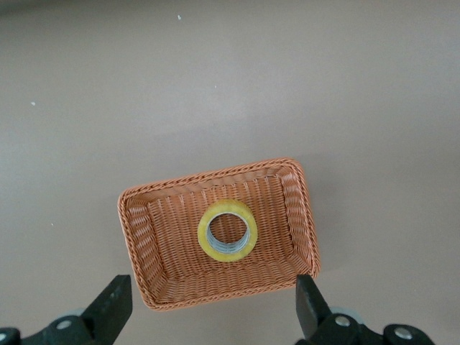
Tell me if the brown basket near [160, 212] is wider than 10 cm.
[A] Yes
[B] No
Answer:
A
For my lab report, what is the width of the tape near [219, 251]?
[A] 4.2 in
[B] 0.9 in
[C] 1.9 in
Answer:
A
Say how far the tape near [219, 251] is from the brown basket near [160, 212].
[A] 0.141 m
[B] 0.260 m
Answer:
A
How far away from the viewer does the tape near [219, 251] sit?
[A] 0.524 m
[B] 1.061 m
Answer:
A
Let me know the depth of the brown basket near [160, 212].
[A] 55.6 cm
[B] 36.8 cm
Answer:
A
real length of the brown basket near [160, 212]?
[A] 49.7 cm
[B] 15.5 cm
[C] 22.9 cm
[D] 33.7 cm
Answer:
D
